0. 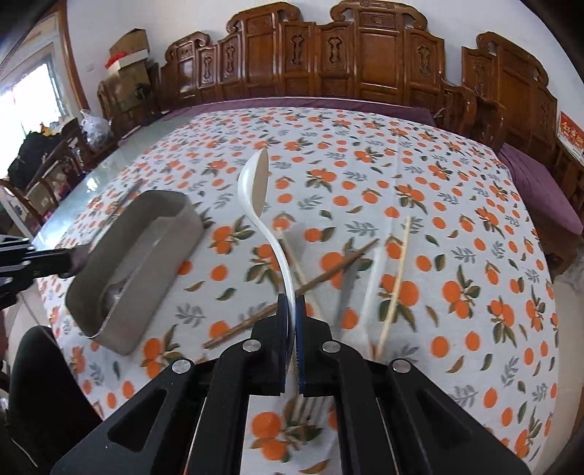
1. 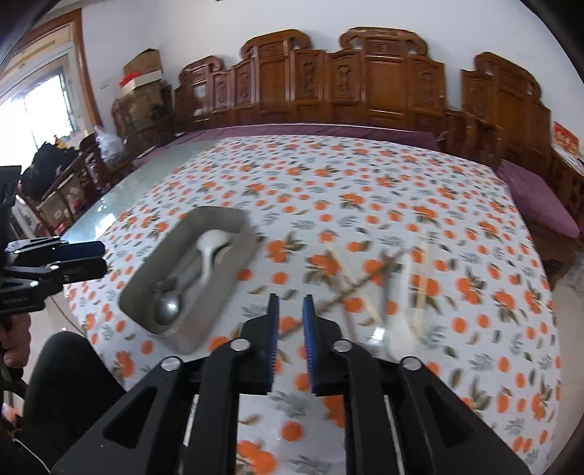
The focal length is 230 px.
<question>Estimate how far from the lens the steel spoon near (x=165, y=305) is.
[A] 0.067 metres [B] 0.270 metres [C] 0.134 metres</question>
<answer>[B]</answer>
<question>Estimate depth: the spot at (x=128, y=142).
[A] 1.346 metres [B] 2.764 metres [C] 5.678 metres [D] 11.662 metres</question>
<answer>[A]</answer>
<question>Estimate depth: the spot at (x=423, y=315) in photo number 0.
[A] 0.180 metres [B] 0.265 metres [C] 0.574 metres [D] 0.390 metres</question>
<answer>[A]</answer>
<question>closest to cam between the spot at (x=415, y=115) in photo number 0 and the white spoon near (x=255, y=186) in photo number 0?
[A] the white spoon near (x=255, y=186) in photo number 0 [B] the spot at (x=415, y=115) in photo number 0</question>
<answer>[A]</answer>
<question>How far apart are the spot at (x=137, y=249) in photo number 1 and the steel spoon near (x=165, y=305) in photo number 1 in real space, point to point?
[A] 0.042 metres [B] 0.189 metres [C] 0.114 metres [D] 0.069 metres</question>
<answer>[B]</answer>
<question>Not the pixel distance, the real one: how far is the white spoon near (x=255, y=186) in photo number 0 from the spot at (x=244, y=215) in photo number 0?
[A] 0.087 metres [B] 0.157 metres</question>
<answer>[B]</answer>
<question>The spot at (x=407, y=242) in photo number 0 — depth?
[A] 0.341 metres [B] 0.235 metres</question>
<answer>[B]</answer>
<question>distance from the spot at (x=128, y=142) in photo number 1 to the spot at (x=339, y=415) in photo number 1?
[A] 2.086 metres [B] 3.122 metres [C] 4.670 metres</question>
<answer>[A]</answer>
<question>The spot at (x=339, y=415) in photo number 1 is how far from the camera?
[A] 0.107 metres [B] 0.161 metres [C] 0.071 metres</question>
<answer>[B]</answer>
